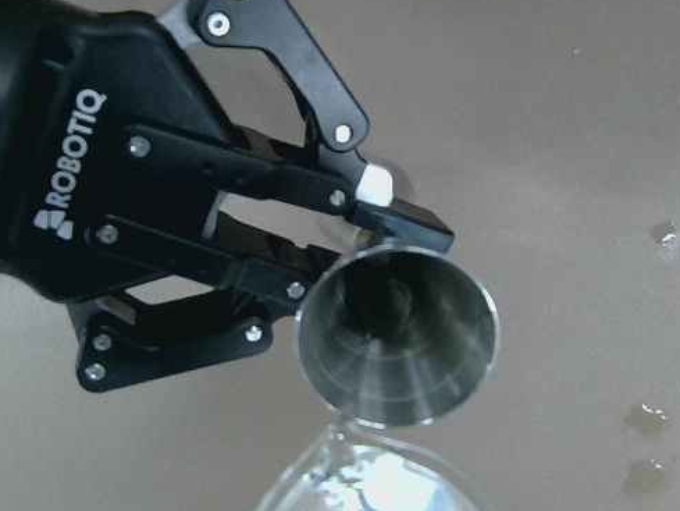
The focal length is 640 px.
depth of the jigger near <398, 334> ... 18.2 centimetres
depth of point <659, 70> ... 29.8 centimetres
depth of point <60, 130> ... 14.7 centimetres
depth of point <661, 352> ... 33.8 centimetres
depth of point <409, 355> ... 17.6 centimetres
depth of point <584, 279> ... 33.2 centimetres
